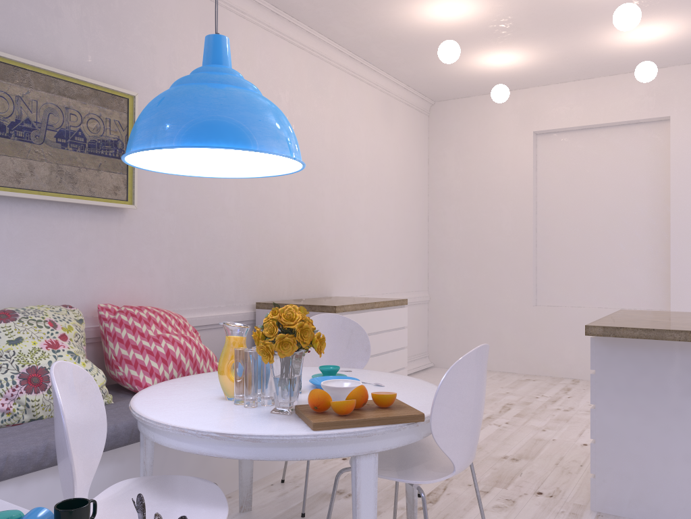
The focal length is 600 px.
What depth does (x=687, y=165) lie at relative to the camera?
5.38 meters

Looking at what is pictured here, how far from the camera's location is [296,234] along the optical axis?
4.59 meters

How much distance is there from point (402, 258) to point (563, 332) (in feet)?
5.74

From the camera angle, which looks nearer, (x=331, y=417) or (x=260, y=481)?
(x=331, y=417)

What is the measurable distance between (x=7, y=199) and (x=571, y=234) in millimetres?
5048

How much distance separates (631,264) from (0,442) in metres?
5.42

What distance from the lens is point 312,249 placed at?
188 inches

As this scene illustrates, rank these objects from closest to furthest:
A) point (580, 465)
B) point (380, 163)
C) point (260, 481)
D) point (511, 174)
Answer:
point (260, 481) < point (580, 465) < point (380, 163) < point (511, 174)

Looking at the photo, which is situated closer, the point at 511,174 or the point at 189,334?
the point at 189,334

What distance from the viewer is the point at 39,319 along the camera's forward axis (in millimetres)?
2546

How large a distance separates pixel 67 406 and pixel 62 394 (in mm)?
46

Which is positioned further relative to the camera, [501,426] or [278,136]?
[501,426]

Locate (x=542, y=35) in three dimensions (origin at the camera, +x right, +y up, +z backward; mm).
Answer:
(1567, 1776, -4751)

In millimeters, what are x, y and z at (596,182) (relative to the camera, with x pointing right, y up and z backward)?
(2483, 763, -5911)

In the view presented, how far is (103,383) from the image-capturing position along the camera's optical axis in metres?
2.57

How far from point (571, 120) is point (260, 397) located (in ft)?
16.4

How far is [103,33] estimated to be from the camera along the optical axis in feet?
10.3

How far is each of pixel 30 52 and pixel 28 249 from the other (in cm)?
92

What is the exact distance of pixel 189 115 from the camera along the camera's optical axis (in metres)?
1.65

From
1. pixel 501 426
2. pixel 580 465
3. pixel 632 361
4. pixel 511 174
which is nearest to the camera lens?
pixel 632 361

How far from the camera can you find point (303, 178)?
184 inches

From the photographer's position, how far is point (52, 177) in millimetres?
2829

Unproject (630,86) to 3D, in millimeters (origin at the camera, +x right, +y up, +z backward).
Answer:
(2685, 1630, -5637)
